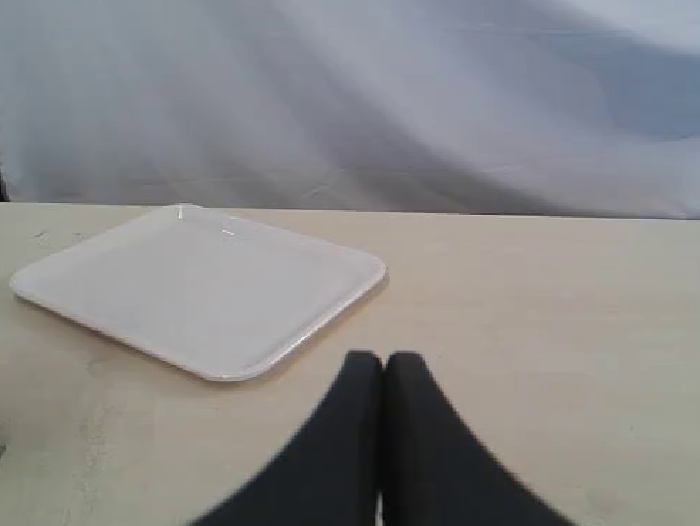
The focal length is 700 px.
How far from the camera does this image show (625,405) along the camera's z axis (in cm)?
45.1

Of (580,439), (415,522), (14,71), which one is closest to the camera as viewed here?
(415,522)

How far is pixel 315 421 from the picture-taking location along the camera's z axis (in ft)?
0.30

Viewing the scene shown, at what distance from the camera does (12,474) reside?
1.347 ft

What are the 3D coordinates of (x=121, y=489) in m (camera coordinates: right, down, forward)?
(-0.125, 0.124, 0.397)

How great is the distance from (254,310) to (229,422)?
13.1 cm

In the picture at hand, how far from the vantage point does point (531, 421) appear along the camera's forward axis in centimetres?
43.9

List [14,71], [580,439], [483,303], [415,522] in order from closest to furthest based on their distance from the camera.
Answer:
[415,522] → [580,439] → [483,303] → [14,71]

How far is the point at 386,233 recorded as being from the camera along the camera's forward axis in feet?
2.21

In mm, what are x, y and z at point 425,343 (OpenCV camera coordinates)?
(55, 59, 515)

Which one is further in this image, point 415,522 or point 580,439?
point 580,439

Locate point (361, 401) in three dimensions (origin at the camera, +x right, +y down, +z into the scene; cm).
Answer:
(0.2, 1.9, 9.7)

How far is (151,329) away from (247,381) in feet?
0.34

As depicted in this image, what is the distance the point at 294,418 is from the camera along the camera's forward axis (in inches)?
17.50

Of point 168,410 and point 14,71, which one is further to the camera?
point 14,71

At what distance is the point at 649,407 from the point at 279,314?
27.1 cm

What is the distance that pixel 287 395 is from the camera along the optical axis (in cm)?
46.4

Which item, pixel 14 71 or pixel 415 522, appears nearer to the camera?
pixel 415 522

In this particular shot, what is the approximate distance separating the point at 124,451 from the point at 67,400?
0.227 feet

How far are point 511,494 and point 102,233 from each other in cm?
64.6

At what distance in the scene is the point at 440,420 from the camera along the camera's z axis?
0.304ft

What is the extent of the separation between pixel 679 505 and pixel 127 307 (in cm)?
40.7

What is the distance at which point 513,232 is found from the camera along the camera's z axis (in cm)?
67.1
